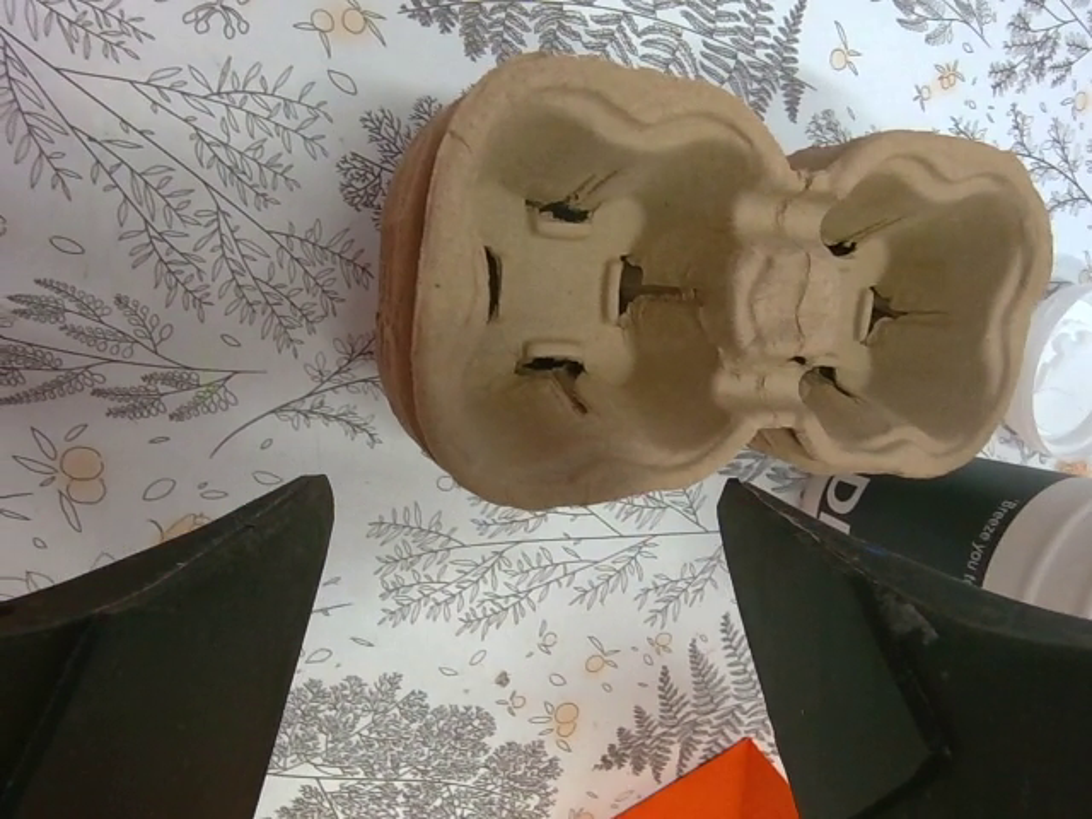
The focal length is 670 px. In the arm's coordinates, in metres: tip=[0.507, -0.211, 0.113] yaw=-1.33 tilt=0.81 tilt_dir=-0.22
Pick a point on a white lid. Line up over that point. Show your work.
White lid: pixel (1048, 417)
Spot straight below the gripper: (500, 479)
Gap right in the picture ≈ 0.336 m
Gap up in the picture ≈ -0.017 m (measured parallel to the ground, though from here the point appears above the landing spot)
Picture right, in the arm's axes = (cos(yaw), sin(yaw)) = (cos(-1.33), sin(-1.33)) = (0.238, -0.971)
Picture up, in the arm's axes = (-sin(yaw), cos(yaw)) = (0.971, 0.238)
Move = gap right × picture right + gap up × picture up = 0.336 × (0.238, -0.971) + (-0.017) × (0.971, 0.238) = (0.063, -0.330) m
Target = tip + move = (0.507, -0.211) + (0.063, -0.330) = (0.570, -0.541) m
Length of the move = √(0.063² + (-0.330)²) = 0.336 m
Lined up already (within 0.02 m)? 0.336 ≥ 0.02, so no
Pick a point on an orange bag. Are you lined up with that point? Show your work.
Orange bag: pixel (737, 785)
Spot straight below the gripper: (500, 479)
Gap right in the picture ≈ 0.152 m
Gap up in the picture ≈ -0.189 m
Picture right, in the arm's axes = (cos(yaw), sin(yaw)) = (cos(-1.33), sin(-1.33)) = (0.238, -0.971)
Picture up, in the arm's axes = (-sin(yaw), cos(yaw)) = (0.971, 0.238)
Move = gap right × picture right + gap up × picture up = 0.152 × (0.238, -0.971) + (-0.189) × (0.971, 0.238) = (-0.147, -0.193) m
Target = tip + move = (0.507, -0.211) + (-0.147, -0.193) = (0.360, -0.404) m
Length of the move = √((-0.147)² + (-0.193)²) = 0.243 m
Lined up (within 0.02 m)? 0.243 ≥ 0.02, so no
